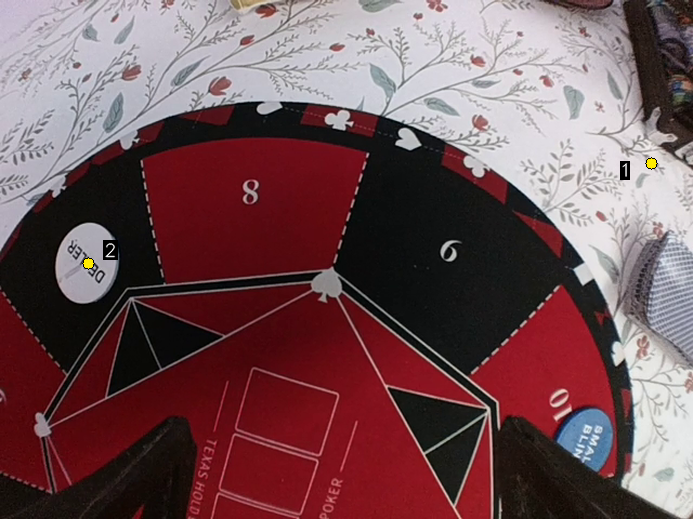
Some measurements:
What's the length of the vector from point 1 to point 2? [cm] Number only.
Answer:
39.8
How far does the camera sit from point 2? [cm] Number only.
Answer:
17.9
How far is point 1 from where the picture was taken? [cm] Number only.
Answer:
21.4
